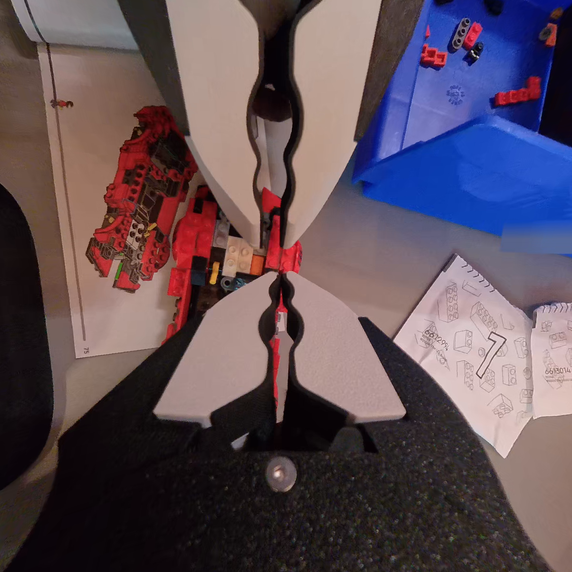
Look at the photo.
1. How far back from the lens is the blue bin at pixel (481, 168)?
Somewhere near 11.6 centimeters.
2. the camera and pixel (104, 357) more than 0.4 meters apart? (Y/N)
N
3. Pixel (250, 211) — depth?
11.4 centimeters from the camera.
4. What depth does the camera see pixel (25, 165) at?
Around 15.3 centimeters.
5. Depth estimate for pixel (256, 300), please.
It's 10.3 centimeters away.
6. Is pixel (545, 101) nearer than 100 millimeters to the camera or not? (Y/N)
N
